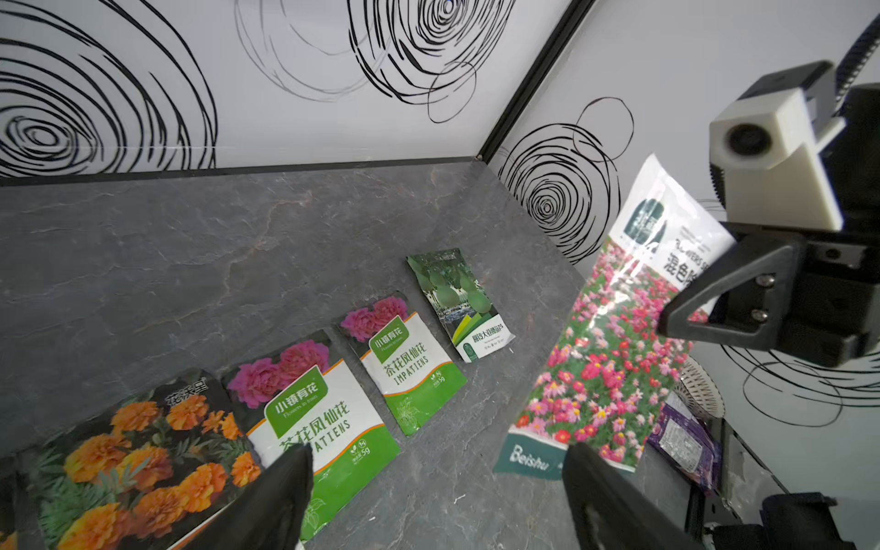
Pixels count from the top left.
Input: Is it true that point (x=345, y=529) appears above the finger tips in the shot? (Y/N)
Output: N.
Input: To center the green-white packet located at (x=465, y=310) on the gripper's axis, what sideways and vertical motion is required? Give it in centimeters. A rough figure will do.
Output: To center the green-white packet located at (x=465, y=310) on the tool axis, the gripper moves 4cm to the right and 16cm down.
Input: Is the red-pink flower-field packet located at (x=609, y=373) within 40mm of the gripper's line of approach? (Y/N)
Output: N
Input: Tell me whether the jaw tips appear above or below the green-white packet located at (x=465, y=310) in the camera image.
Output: The jaw tips appear below the green-white packet located at (x=465, y=310) in the camera image.
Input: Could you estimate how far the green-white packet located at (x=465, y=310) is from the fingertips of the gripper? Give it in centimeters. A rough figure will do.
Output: That's about 37cm.
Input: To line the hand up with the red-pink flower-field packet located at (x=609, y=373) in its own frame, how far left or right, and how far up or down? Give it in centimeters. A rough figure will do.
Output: The gripper should go 10cm to the right and 4cm down.
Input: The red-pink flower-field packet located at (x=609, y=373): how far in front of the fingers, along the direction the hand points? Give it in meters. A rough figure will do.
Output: Approximately 0.07m.
